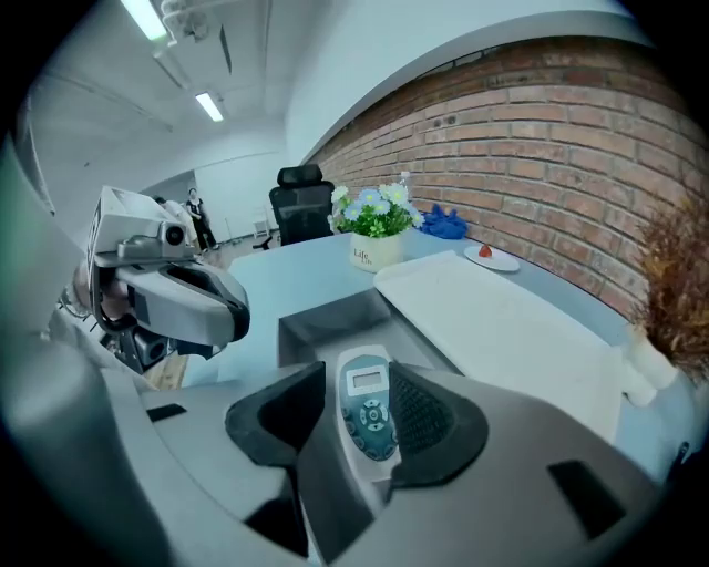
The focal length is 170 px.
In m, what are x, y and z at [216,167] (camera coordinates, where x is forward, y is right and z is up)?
(2.872, -3.399, 2.801)

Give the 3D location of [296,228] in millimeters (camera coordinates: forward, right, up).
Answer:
(1289, -492, 443)

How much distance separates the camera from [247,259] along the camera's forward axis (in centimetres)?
50.6

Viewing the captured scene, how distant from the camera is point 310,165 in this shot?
1132 millimetres

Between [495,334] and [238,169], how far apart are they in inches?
200.02

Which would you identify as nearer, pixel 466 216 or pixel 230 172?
pixel 466 216

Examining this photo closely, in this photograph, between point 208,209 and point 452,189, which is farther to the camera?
point 208,209

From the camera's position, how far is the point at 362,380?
0.426 feet

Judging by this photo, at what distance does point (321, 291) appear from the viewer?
31.2 cm

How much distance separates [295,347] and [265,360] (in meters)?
0.049

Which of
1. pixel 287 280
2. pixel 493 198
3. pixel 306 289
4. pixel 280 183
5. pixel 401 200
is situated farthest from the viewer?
pixel 280 183

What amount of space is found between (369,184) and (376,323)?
1109 millimetres

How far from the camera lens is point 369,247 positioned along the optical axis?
0.335 meters

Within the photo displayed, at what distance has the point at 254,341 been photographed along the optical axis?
0.213 m

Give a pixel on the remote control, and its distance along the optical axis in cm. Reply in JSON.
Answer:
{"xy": [362, 412], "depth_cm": 11.0}

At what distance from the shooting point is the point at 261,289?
334 mm

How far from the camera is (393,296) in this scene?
6.58 inches

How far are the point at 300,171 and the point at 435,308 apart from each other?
1.418 m
